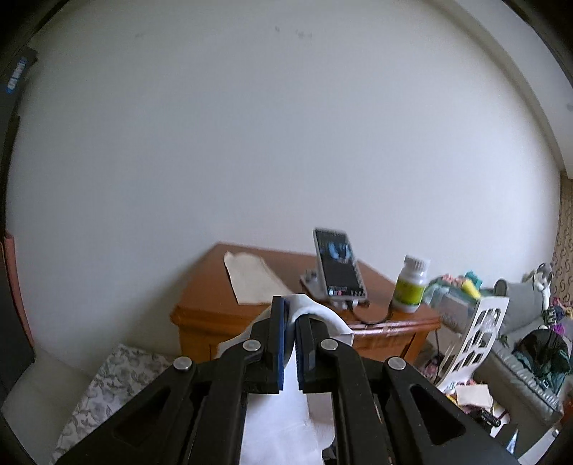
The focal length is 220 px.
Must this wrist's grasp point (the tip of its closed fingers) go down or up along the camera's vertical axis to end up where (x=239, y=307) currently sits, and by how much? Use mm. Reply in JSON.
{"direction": "down", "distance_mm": 53}

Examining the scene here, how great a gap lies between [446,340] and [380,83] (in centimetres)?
100.3

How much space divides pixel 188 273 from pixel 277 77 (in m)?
0.654

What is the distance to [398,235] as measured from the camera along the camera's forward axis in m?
0.673

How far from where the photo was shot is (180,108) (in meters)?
0.491

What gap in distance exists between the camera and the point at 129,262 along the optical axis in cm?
59.9

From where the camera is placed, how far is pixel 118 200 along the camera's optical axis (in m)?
0.535

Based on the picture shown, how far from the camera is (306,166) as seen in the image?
58.7 centimetres

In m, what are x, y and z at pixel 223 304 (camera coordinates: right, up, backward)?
(-0.088, -0.085, -0.295)

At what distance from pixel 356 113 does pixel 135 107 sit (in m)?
0.691

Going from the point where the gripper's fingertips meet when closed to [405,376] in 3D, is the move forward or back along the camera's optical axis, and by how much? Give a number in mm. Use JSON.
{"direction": "back", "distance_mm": 74}

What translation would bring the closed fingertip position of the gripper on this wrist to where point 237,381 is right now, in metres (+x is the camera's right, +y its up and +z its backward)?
(-0.015, -0.009, 0.072)

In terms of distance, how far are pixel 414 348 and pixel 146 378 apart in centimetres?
80.5

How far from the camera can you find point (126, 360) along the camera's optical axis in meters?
0.573

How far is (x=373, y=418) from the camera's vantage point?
0.137 ft

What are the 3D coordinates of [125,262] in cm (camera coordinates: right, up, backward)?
(-54.2, -6.1, -59.7)

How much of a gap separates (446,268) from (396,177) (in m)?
0.466

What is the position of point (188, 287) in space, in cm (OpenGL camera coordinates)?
(-15.5, -6.9, -32.1)

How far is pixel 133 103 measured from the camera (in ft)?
1.498

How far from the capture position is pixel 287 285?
16.29 inches

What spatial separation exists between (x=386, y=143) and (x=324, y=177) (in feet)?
0.813

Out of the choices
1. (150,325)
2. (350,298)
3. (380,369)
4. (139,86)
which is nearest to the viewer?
(380,369)

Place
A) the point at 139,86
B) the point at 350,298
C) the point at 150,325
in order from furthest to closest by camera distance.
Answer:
the point at 150,325 > the point at 139,86 > the point at 350,298

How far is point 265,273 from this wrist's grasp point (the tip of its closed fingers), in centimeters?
32.1

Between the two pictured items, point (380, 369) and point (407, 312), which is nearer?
point (380, 369)

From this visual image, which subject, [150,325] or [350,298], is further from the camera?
[150,325]

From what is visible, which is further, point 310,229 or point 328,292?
point 310,229
